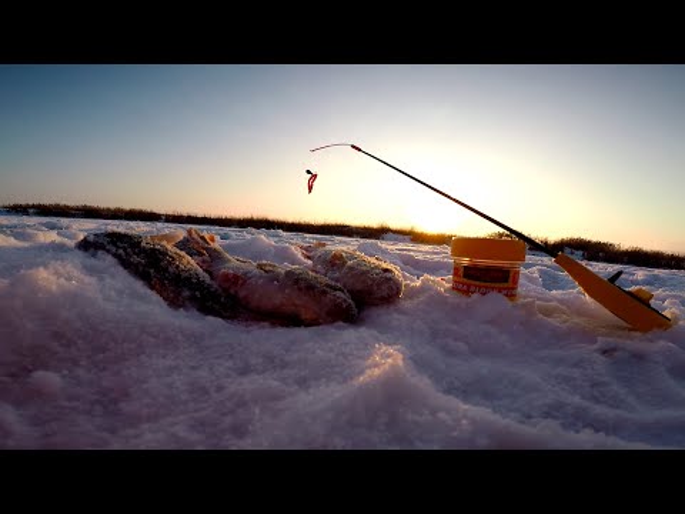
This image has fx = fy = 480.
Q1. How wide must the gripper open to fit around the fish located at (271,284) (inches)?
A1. Maybe 2.0in.

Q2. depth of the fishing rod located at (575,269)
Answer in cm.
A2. 46.8cm from the camera.

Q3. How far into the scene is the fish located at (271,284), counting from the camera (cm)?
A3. 48.5cm or so.

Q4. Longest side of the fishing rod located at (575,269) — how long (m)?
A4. I'd say 0.377m.

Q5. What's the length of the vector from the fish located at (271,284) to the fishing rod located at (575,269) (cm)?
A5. They're about 29.7cm apart.

